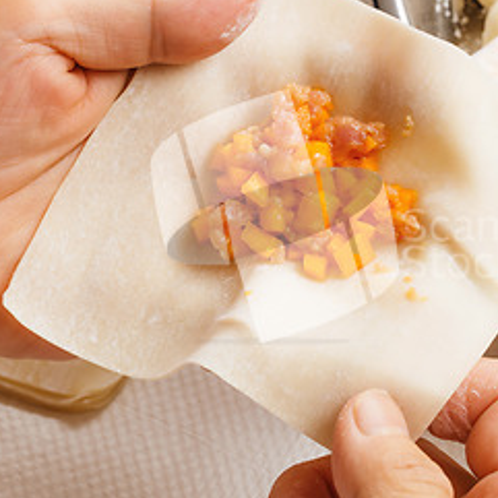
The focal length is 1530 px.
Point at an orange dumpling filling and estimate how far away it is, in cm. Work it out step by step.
Position in the image: (304, 191)
Edge pixels: (205, 178), (416, 205)
Span in the image = sqrt((416 - 205)^2 + (205 - 178)^2) = 213 px
Actual span: about 4.5 cm
Distance from the camera = focal length * actual span / span in the image = 1530 * 4.5 / 213 = 32.3 cm
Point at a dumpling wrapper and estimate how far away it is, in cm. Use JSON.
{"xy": [182, 302], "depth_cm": 32.3}
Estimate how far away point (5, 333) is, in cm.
36.1
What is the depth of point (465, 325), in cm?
31.3
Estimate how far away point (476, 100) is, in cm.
32.7
